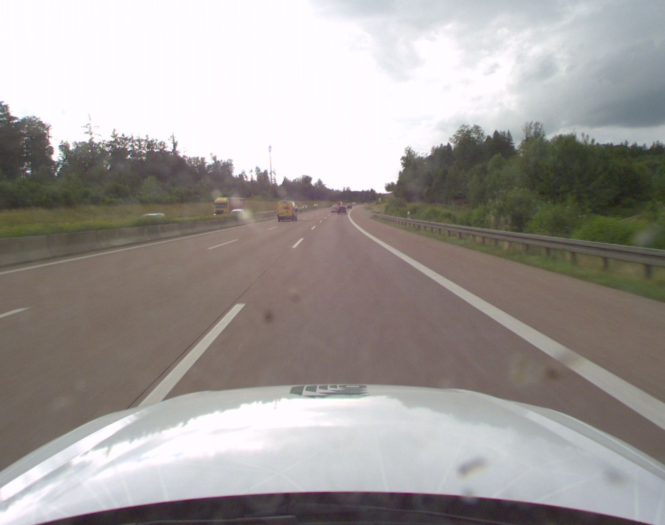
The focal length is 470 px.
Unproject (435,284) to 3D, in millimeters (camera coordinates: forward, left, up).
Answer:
(9528, -2025, -397)

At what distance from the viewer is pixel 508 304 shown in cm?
741

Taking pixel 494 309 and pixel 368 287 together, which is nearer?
pixel 494 309

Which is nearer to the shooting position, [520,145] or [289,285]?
[289,285]

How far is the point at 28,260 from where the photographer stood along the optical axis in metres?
14.8

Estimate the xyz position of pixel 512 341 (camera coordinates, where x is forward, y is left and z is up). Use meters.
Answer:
(5.46, -2.01, -0.85)

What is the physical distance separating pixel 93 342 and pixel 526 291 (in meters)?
6.95

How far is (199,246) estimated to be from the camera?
67.7ft

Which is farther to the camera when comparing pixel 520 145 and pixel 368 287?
pixel 520 145

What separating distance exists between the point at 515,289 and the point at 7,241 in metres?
14.3

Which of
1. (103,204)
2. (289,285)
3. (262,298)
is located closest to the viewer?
(262,298)

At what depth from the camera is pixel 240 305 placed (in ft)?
25.2

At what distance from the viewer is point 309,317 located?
6741 millimetres

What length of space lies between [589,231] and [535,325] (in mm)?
10489

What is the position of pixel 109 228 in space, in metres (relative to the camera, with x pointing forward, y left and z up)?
(21.22, 10.20, 1.56)

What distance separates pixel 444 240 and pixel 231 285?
1420 cm

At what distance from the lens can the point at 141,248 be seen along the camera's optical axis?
19.6 meters

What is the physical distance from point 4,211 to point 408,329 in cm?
6569

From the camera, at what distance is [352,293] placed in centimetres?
857

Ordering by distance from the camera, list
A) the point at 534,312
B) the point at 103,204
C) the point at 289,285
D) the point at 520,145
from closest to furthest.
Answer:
1. the point at 534,312
2. the point at 289,285
3. the point at 520,145
4. the point at 103,204

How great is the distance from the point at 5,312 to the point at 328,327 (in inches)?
201

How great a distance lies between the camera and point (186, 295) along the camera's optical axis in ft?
28.1

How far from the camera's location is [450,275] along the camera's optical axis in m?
10.8
